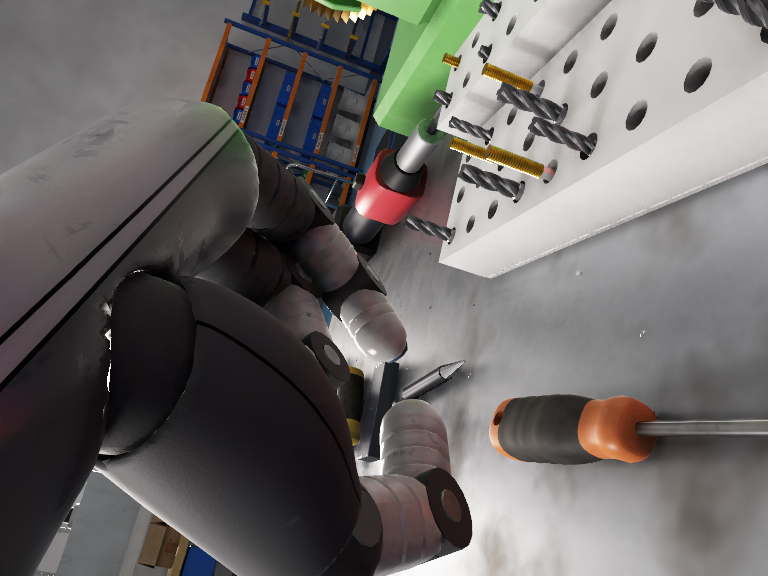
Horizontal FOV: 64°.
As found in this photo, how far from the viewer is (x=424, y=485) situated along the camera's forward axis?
0.574 feet

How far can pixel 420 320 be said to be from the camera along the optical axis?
617 millimetres

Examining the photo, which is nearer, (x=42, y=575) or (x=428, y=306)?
(x=428, y=306)

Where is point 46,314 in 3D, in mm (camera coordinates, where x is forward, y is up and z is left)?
(85, -4, 47)

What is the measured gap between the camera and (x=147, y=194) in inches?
4.46

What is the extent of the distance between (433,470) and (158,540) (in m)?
3.249

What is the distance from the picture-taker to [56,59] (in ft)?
21.606

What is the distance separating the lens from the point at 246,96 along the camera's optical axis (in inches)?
262.10

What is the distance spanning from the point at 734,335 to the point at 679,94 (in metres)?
0.095

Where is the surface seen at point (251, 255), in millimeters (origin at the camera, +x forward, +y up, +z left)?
(207, 11, 45)

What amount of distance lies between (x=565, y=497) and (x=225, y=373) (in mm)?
250

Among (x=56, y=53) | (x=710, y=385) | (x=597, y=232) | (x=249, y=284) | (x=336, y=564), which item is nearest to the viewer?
(x=336, y=564)

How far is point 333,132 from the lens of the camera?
698.9cm

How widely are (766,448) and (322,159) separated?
668.5 centimetres

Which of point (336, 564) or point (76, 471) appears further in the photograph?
point (336, 564)

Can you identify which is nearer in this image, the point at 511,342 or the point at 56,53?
the point at 511,342

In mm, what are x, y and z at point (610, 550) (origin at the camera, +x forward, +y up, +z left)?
(263, -113, -98)

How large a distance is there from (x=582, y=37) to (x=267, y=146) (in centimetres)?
648.9

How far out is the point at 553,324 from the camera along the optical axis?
364 mm

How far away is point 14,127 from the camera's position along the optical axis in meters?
6.349

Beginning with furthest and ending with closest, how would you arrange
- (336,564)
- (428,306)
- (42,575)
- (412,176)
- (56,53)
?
(56,53), (42,575), (412,176), (428,306), (336,564)

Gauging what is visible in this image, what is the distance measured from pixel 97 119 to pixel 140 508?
4.697m

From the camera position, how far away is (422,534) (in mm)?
160
